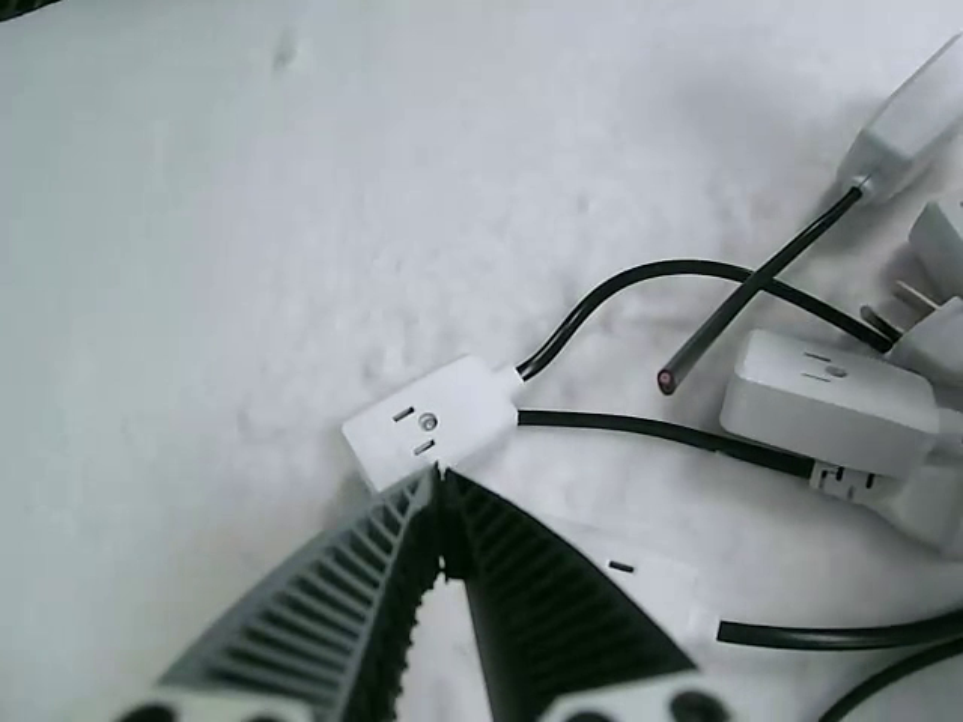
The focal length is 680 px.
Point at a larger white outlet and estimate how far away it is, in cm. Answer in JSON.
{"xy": [835, 400], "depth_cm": 16.0}
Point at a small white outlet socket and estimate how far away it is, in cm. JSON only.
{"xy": [432, 421], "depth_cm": 18.4}
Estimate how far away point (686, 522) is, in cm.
18.0
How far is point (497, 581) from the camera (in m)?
0.103
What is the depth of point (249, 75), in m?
0.276
